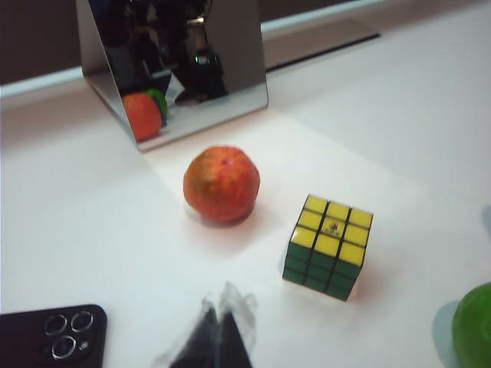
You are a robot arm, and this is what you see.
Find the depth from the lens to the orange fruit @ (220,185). Estimated at 30.8 centimetres.
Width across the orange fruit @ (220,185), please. Just about 7.1 centimetres.
